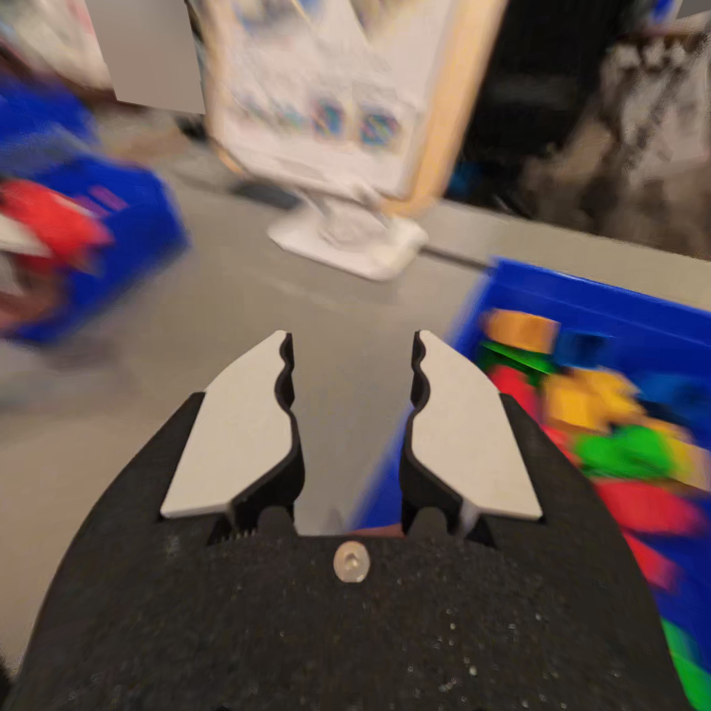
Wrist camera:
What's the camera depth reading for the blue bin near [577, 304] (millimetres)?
284mm

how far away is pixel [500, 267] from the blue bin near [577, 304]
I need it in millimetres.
78mm

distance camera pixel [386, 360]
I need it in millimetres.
352mm

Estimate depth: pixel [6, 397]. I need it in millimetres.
338mm

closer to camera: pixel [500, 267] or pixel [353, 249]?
Pixel [500, 267]

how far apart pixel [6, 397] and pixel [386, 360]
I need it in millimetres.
435mm

